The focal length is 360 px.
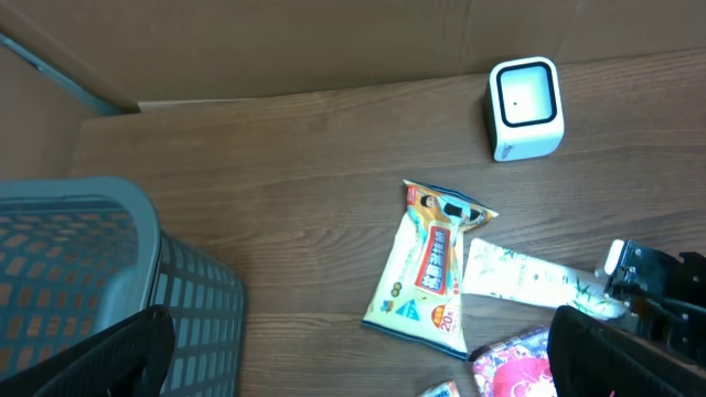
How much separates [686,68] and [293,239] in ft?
2.157

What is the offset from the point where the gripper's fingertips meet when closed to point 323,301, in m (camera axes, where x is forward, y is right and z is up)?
(0.427, -0.044, -0.115)

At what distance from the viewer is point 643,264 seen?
34.8 centimetres

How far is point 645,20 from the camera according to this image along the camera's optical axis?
0.500 meters

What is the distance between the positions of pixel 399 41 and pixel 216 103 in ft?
1.215

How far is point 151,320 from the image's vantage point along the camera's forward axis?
0.087m

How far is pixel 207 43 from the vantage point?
1.883 ft

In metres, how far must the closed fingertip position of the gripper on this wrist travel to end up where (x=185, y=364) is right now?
0.329

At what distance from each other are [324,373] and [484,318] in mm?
230

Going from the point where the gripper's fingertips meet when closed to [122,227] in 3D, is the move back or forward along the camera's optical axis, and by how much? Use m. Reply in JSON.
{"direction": "forward", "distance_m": 0.288}

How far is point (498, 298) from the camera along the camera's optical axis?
19.05 inches

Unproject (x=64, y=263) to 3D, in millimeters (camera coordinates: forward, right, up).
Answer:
(475, -389, -85)

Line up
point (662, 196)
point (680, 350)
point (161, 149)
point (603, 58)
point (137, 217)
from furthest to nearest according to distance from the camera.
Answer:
point (161, 149), point (603, 58), point (662, 196), point (680, 350), point (137, 217)

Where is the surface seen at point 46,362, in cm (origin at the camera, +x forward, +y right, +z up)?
(6.5, -5.7, -3.0)

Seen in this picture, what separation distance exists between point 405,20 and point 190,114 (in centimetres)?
43.4

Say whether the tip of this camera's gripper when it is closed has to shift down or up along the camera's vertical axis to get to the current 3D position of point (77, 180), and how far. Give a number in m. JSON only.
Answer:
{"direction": "up", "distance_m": 0.051}

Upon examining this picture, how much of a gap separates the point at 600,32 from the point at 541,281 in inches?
14.78

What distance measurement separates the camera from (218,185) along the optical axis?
2.026 ft

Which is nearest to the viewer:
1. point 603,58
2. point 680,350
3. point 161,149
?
point 680,350

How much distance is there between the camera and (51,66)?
667mm

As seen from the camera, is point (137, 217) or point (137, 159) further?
point (137, 159)

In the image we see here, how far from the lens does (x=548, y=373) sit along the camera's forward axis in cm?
8.5

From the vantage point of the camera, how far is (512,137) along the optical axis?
1.604ft

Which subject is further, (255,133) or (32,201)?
(255,133)

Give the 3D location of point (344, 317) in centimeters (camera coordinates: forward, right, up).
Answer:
(51.0, -1.4, -16.7)

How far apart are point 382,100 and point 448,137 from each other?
0.433 feet
